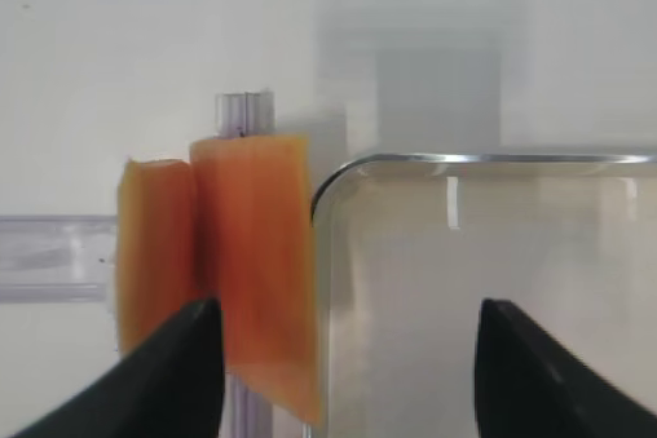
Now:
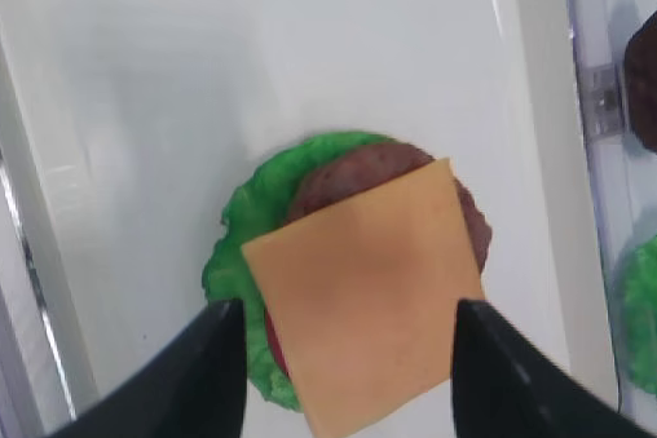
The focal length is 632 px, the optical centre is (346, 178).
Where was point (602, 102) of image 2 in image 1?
out of view
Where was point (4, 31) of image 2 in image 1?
[332, 416]
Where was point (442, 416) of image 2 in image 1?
out of view
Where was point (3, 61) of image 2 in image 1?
out of view
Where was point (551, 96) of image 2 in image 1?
out of view
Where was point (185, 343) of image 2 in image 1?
on the gripper
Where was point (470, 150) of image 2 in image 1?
out of view
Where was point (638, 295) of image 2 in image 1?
out of view
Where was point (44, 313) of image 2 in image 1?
out of view
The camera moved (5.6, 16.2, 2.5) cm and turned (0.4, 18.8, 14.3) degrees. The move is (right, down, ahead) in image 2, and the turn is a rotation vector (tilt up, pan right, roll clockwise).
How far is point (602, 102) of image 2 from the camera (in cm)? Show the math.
Same point in image 1: out of view, so can't triangulate
Depth: about 32.2 cm
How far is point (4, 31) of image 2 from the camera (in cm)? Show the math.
Same point in image 1: (332, 416)
Lens distortion: small
Corrected for the turn = (332, 416) rotated by (-0.4, -18.8, -14.3) degrees = (182, 455)
Disparity in y = 455 - 31 = 424 px
Pixels from centre = 455 - 178 = 277 px
Depth = (focal length * move down - pixels from centre * move ahead) / disparity = (632 * 16.2 - 277 * 2.5) / 424 = (10238.4 - 692.5) / 424 = 9545.9 / 424 = 22.5 cm
